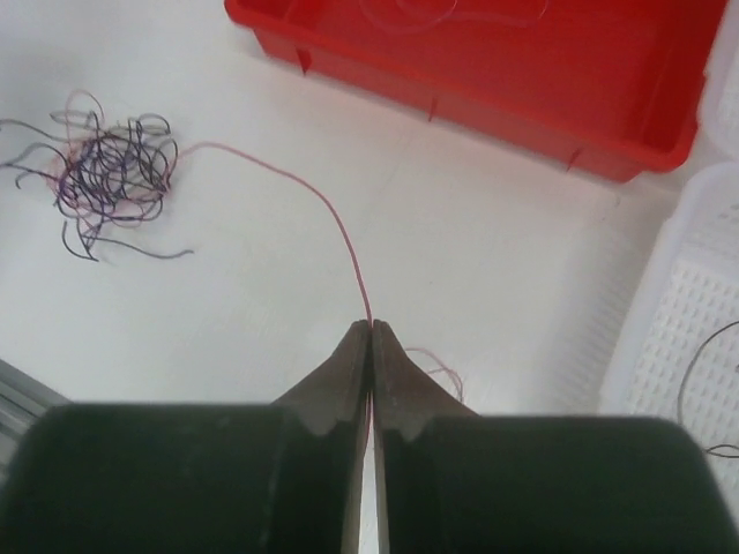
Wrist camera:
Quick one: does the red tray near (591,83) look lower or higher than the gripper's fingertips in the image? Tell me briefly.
In the image, the red tray near (591,83) appears higher than the gripper's fingertips.

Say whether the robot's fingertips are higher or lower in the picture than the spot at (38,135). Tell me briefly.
In the picture, the robot's fingertips appear lower than the spot at (38,135).

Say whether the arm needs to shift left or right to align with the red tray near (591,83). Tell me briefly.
Right for the red tray near (591,83).

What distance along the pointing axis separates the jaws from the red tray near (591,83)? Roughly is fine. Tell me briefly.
Around 369 mm to go.

